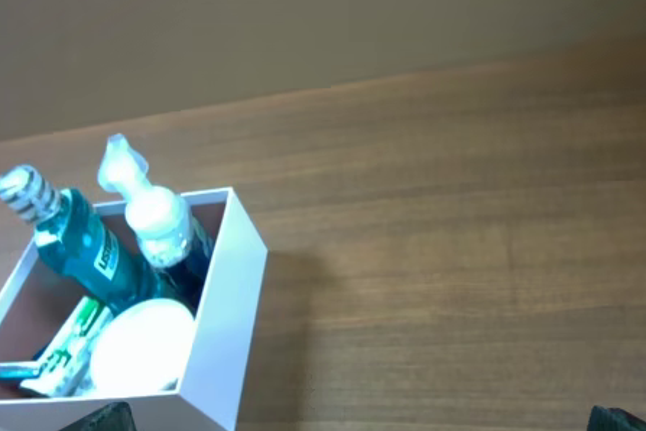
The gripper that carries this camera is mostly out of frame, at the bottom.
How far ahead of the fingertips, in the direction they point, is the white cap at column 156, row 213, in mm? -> Approx. 272 mm.
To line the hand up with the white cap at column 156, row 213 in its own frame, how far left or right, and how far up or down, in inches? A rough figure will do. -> It's 7 in left and 2 in down.
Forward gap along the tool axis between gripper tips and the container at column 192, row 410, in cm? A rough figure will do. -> The container at column 192, row 410 is 18 cm ahead.
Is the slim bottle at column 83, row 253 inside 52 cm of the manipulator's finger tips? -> Yes.
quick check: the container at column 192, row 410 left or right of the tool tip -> left
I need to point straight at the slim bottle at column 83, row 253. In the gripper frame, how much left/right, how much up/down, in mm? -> It's 235 mm left and 84 mm down.
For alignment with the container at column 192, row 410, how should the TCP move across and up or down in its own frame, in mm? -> You'd move 128 mm left and 166 mm down.
